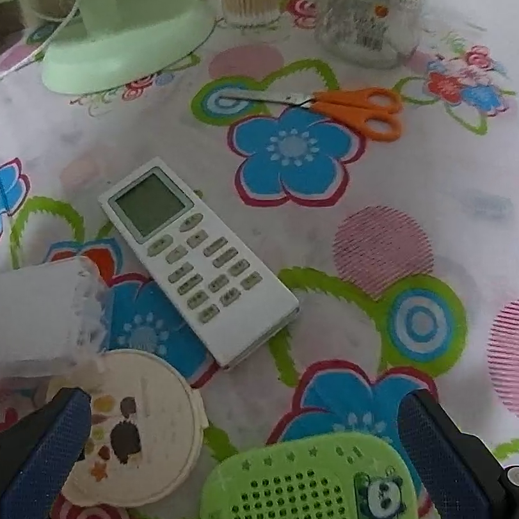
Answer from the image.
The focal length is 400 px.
I'm trying to figure out if the scissors or the remote is closer to the camera. Which? -> remote
For my lab report, what is the width of the remote, in millimeters? No need to be exact. Digits only. -> 42
